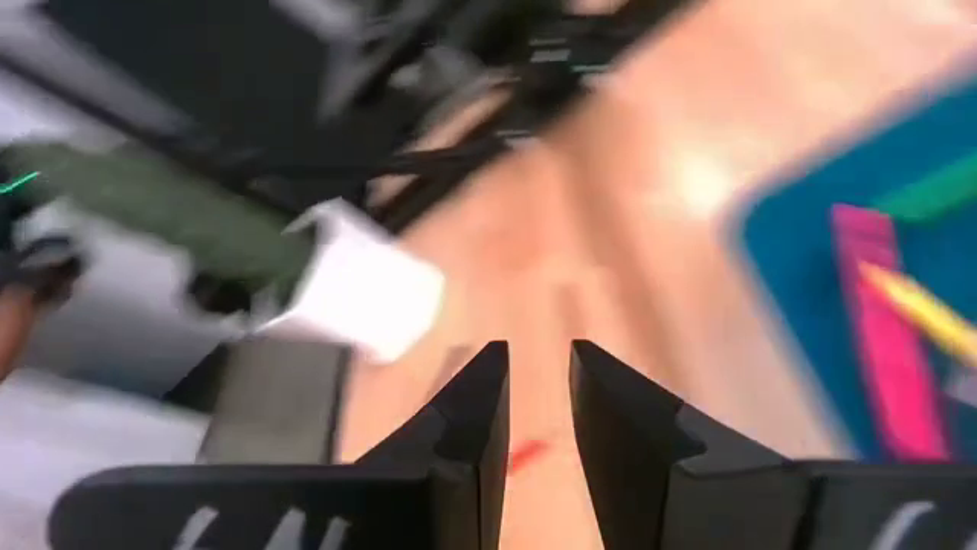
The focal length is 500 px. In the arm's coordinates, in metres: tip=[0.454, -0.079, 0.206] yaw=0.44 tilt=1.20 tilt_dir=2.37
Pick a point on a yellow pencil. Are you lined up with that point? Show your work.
Yellow pencil: at (918, 304)
Where the gripper would land if lowered straight down: (828, 531)
Offset right in the picture ≈ 0.076 m
Offset up in the picture ≈ 0.085 m
Picture right, in the arm's axes = (cos(yaw), sin(yaw)) = (cos(0.44), sin(0.44)) = (0.905, 0.426)
Picture up, in the arm's axes = (-sin(yaw), cos(yaw)) = (-0.426, 0.905)
Move = offset right × picture right + offset up × picture up = 0.076 × (0.905, 0.426) + 0.085 × (-0.426, 0.905) = (0.033, 0.109) m
New position = tip + move = (0.454, -0.079) + (0.033, 0.109) = (0.487, 0.030) m
Distance to move = √(0.033² + 0.109²) = 0.114 m
Lined up (within 0.02 m)? 0.114 ≥ 0.02, so no
